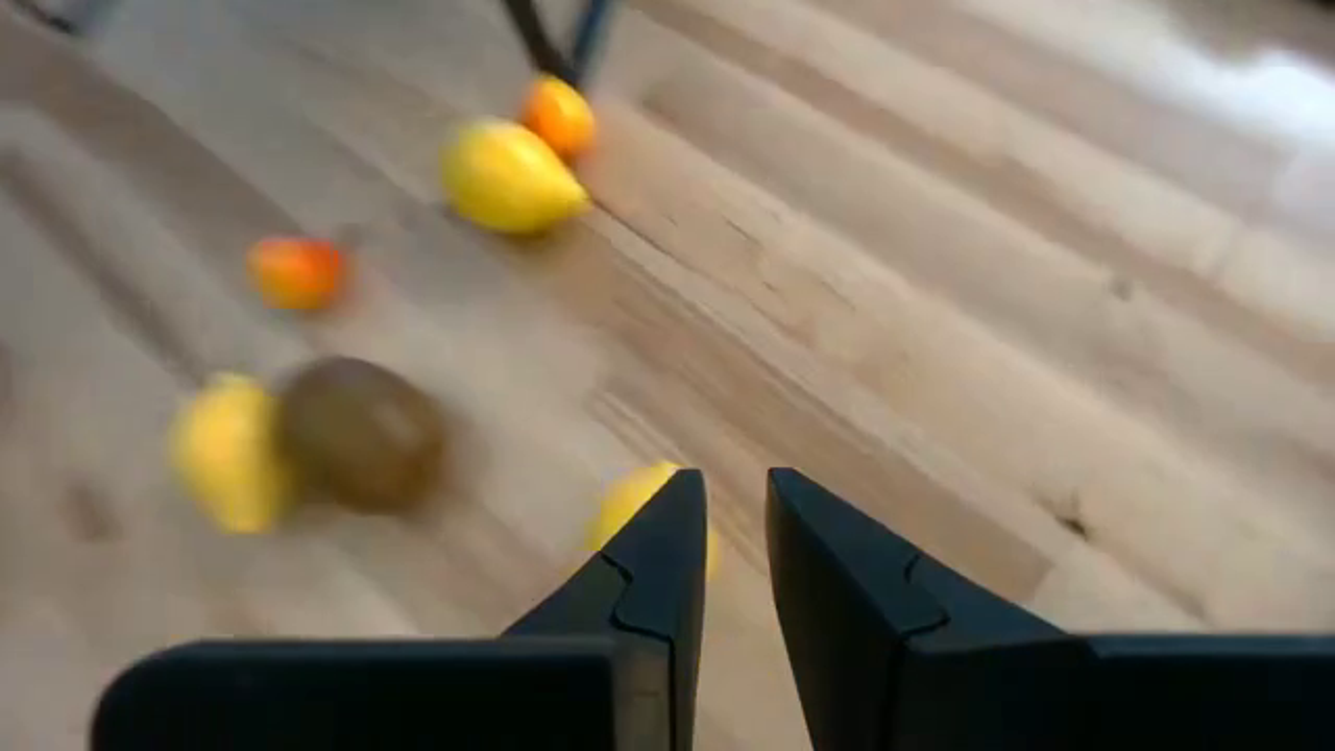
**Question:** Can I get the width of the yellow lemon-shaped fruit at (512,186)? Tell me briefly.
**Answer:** It measures about 1.8 inches.

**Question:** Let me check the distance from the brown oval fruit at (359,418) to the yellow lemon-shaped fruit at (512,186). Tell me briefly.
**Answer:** Straight line: 4.1 inches.

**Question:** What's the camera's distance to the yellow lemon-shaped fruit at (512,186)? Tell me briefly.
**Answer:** The depth is 10.4 inches.

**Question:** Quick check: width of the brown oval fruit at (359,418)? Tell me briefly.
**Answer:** Something like 2.6 inches.

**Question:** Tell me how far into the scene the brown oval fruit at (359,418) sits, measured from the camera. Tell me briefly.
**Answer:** Approximately 9.3 inches.

